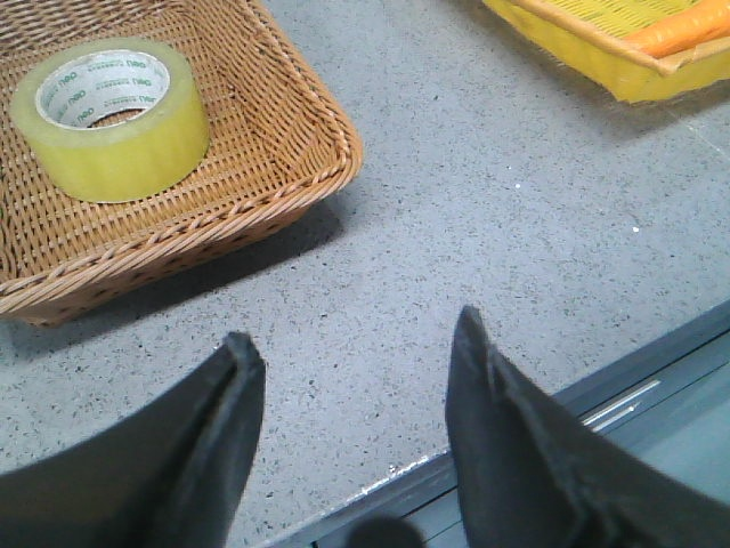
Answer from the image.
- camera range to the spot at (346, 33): 20.2 inches
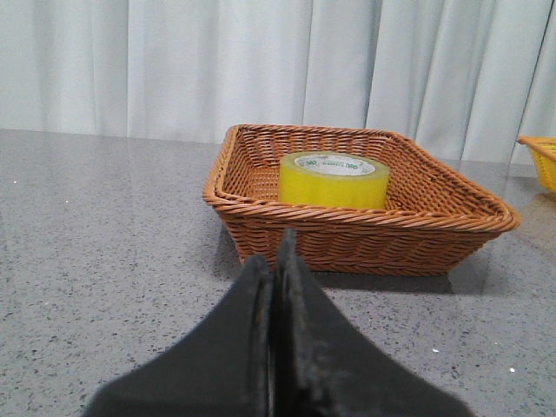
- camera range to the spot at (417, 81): 29.9 inches
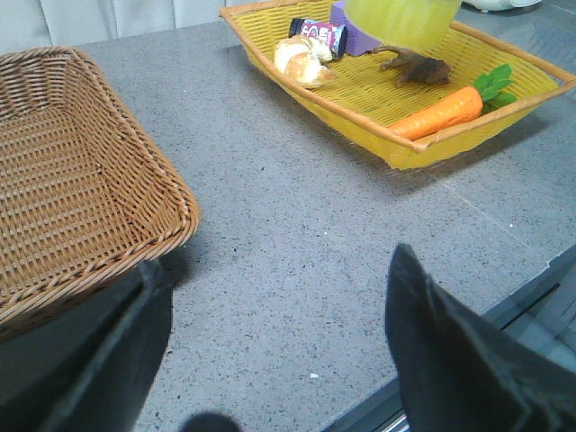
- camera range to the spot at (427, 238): 16.1 inches
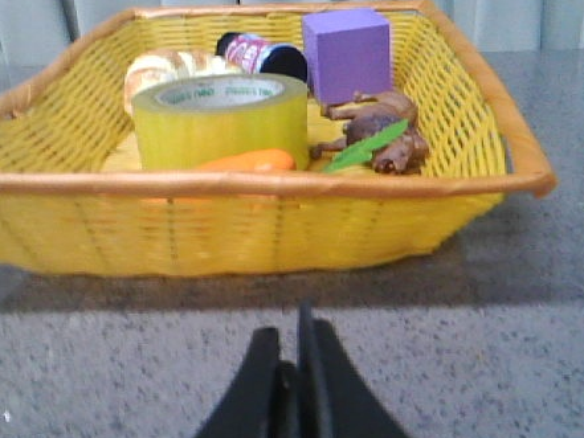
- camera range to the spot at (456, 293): 11.8 inches
